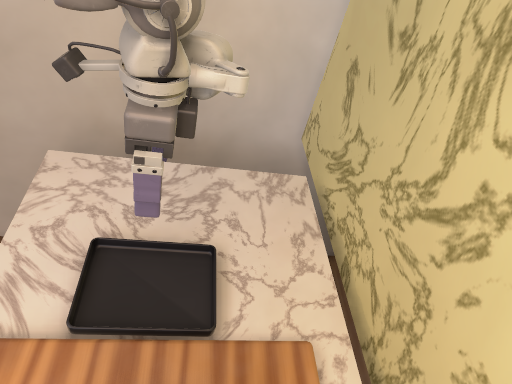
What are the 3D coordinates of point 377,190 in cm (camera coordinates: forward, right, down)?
(78.4, 25.5, -0.3)

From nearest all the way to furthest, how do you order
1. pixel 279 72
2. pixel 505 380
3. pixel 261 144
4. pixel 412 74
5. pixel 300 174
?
pixel 505 380 → pixel 412 74 → pixel 279 72 → pixel 261 144 → pixel 300 174

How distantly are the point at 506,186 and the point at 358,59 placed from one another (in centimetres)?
56.1

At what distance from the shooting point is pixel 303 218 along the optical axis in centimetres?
98.2

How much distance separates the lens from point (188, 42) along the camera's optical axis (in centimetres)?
38.9

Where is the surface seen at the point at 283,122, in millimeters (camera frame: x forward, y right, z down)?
(1452, 107, -271)

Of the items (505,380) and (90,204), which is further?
(90,204)

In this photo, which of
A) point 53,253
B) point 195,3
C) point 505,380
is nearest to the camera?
point 195,3

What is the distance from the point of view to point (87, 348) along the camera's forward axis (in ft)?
2.035

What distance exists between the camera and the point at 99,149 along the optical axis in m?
1.469

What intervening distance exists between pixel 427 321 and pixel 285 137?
1014 millimetres

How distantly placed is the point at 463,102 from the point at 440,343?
0.366 m

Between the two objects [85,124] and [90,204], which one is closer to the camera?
[90,204]

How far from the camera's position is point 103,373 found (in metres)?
0.598

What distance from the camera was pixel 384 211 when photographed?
0.750 metres

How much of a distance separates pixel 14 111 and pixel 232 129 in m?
0.779

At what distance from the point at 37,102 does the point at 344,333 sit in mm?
1249

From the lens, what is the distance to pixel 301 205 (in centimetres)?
101.7

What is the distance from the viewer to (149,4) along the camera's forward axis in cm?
29.0

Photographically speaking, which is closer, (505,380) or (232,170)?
(505,380)

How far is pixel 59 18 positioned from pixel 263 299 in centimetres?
102.3

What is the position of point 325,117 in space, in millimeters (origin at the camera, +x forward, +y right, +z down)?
(1114, 208, -223)

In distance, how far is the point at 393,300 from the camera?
0.693 metres
